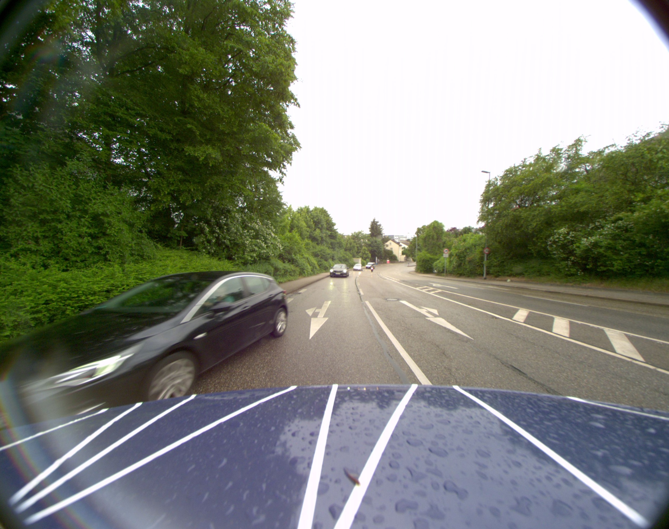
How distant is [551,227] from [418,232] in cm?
5542

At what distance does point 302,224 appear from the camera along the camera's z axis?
125ft

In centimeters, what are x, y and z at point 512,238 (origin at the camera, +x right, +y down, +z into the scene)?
(1426, -231, 1893)

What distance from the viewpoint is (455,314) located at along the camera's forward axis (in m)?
7.77

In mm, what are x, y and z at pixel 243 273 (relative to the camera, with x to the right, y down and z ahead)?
(-4602, 343, 11730)

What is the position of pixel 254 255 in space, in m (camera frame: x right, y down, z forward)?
(-4.47, -0.63, 12.87)

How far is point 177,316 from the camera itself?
4185mm

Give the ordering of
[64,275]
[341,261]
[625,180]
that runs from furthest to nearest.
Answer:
[341,261] → [625,180] → [64,275]

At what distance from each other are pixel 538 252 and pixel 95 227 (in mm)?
23341

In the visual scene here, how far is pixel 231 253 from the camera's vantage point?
11670mm

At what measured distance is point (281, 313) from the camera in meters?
5.34

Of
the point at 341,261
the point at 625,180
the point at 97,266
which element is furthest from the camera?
the point at 341,261

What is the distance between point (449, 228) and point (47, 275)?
62601mm

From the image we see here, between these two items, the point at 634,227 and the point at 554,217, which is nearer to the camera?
the point at 634,227

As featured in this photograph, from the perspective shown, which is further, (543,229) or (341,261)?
(341,261)

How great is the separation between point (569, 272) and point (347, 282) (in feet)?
49.0

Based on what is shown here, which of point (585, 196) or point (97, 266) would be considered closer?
point (97, 266)

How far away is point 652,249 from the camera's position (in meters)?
10.8

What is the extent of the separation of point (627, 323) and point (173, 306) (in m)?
11.1

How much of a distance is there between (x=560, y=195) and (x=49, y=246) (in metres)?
22.6

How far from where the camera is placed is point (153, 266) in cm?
716

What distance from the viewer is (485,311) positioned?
8.04 m

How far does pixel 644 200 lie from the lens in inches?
433
